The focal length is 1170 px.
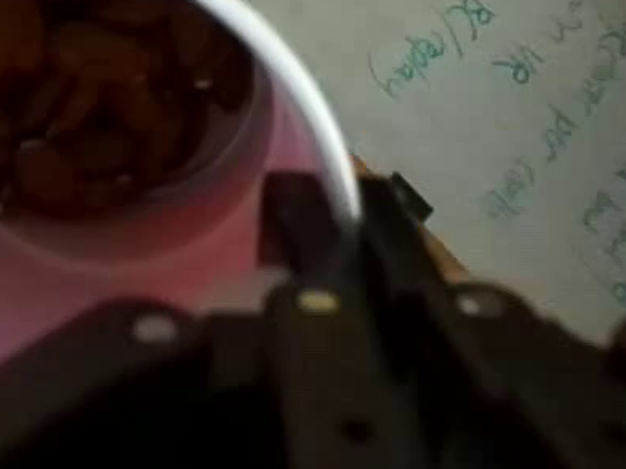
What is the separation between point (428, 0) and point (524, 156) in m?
0.195

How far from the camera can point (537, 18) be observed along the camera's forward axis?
1.392 m

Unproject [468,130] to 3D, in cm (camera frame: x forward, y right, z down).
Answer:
(126.4, 15.6, -11.0)

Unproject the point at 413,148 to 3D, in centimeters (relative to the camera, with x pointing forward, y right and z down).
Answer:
(121.8, 9.7, -8.8)

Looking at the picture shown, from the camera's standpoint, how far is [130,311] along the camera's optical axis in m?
0.121

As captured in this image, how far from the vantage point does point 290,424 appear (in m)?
0.102

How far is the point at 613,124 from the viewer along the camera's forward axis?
138.7 centimetres

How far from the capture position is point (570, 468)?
0.100 metres

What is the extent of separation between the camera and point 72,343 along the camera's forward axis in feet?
0.381

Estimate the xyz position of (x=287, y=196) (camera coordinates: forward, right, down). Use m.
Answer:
(0.161, -0.004, -0.005)

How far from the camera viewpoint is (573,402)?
11.0 cm

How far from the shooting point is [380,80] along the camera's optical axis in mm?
1223

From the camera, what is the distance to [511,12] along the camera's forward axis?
1.373m
